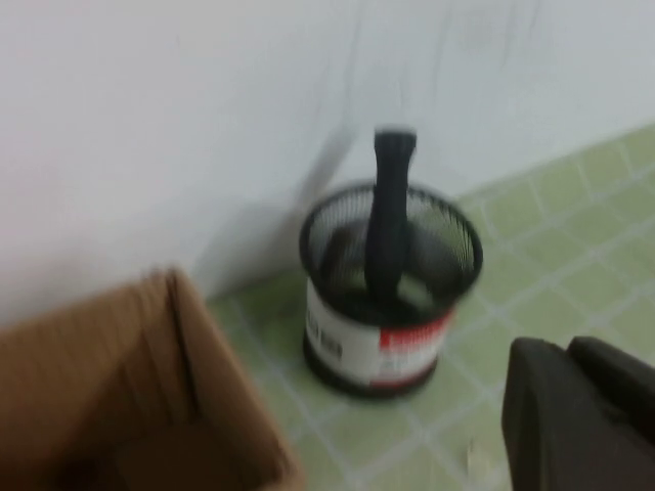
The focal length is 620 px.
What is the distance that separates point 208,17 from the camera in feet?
0.86

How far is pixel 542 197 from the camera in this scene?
0.46 meters

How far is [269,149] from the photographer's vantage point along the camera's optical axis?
327 millimetres

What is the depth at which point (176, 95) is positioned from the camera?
0.922 feet

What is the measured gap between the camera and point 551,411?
8.3cm

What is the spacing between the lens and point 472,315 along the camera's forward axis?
15.34 inches

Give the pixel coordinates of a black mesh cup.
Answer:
(388, 297)

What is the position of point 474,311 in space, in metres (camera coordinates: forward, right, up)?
(0.392, 0.095, -0.033)

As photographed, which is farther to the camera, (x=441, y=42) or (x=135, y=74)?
(x=441, y=42)

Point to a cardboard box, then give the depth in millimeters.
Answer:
(124,389), 294 millimeters

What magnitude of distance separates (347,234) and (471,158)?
0.414ft

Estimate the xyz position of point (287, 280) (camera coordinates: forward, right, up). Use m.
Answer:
(0.405, -0.024, -0.014)

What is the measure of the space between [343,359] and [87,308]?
0.460 ft

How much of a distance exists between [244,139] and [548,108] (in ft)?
0.73

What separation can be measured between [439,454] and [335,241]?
12.7cm

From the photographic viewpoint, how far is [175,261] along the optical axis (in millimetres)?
355

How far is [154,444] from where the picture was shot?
319mm

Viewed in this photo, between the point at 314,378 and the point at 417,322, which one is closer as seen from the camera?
the point at 417,322

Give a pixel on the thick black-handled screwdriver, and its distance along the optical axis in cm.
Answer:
(389, 205), 31.3 cm
